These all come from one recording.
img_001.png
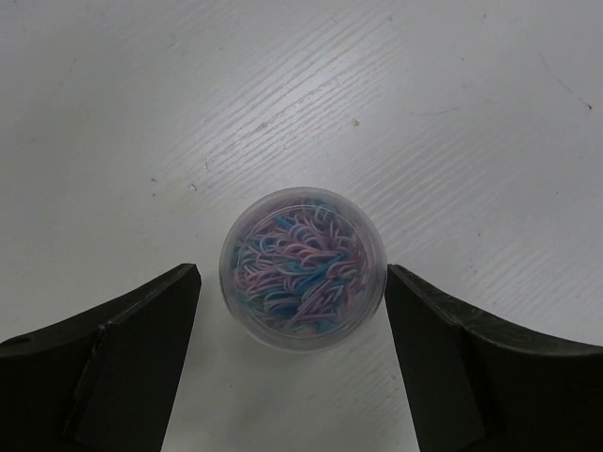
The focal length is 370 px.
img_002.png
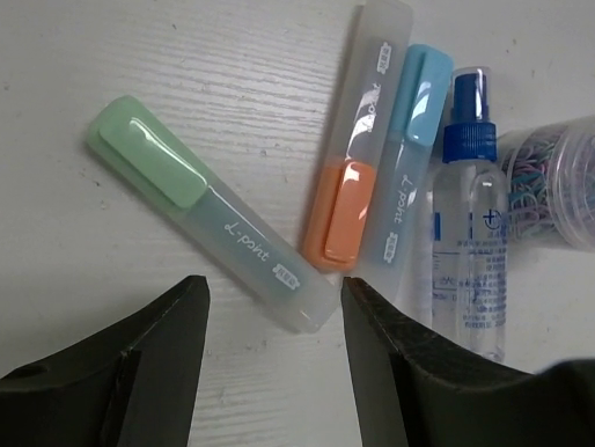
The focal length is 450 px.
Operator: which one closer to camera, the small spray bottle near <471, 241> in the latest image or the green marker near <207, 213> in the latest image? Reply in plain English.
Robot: Of the small spray bottle near <471, 241> in the latest image and the green marker near <207, 213> in the latest image, the one in front from the camera's view is the green marker.
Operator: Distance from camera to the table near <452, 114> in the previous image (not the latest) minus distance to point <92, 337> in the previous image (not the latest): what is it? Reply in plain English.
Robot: The table near <452, 114> in the previous image (not the latest) is more remote from the camera than point <92, 337> in the previous image (not the latest) by 106 millimetres.
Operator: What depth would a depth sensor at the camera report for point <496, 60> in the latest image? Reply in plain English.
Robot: The depth of point <496, 60> in the latest image is 226 millimetres.
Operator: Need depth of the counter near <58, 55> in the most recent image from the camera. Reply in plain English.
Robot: Seen from the camera, the counter near <58, 55> in the most recent image lies at a depth of 162 millimetres.
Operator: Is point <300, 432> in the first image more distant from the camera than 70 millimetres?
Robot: Yep.
